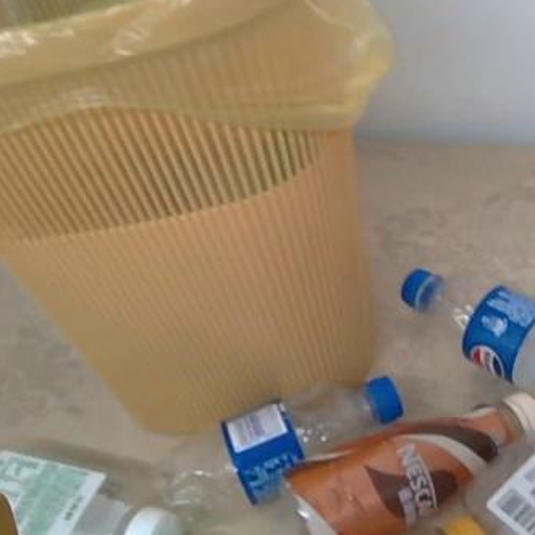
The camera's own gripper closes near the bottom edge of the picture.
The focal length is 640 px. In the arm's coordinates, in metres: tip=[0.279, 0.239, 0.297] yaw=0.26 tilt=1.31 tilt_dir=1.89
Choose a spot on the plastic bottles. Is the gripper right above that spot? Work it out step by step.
Plastic bottles: pixel (404, 479)
Spot straight below the gripper: below the picture
Offset right in the picture ≈ -0.008 m
Offset up in the picture ≈ 0.148 m
Picture right, in the arm's axes = (cos(yaw), sin(yaw)) = (cos(0.26), sin(0.26)) = (0.966, 0.257)
Picture up, in the arm's axes = (-sin(yaw), cos(yaw)) = (-0.257, 0.966)
Move = offset right × picture right + offset up × picture up = -0.008 × (0.966, 0.257) + 0.148 × (-0.257, 0.966) = (-0.046, 0.141) m
Target = tip + move = (0.279, 0.239) + (-0.046, 0.141) = (0.233, 0.380) m
Length of the move = √((-0.046)² + 0.141²) = 0.148 m
Lined up (within 0.02 m)? 0.148 ≥ 0.02, so no
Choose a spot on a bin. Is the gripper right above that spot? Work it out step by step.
Bin: pixel (162, 236)
Spot straight below the gripper: below the picture
Offset right in the picture ≈ -0.108 m
Offset up in the picture ≈ 0.214 m
Picture right, in the arm's axes = (cos(yaw), sin(yaw)) = (cos(0.26), sin(0.26)) = (0.966, 0.257)
Picture up, in the arm's axes = (-sin(yaw), cos(yaw)) = (-0.257, 0.966)
Move = offset right × picture right + offset up × picture up = -0.108 × (0.966, 0.257) + 0.214 × (-0.257, 0.966) = (-0.159, 0.179) m
Target = tip + move = (0.279, 0.239) + (-0.159, 0.179) = (0.120, 0.418) m
Length of the move = √((-0.159)² + 0.179²) = 0.239 m
Lined up (within 0.02 m)? 0.239 ≥ 0.02, so no
